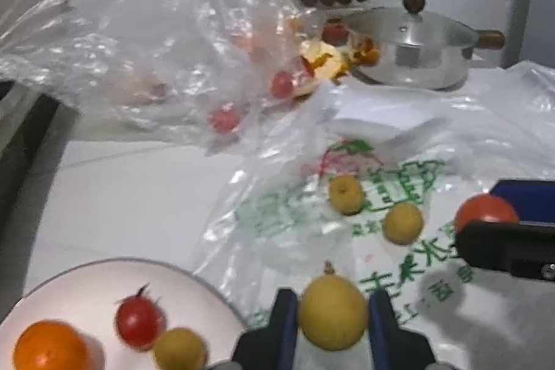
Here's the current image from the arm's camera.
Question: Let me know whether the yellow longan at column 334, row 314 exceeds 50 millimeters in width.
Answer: no

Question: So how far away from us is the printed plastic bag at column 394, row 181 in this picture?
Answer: 11.3 inches or so.

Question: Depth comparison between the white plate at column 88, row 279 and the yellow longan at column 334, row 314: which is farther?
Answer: The white plate is deeper.

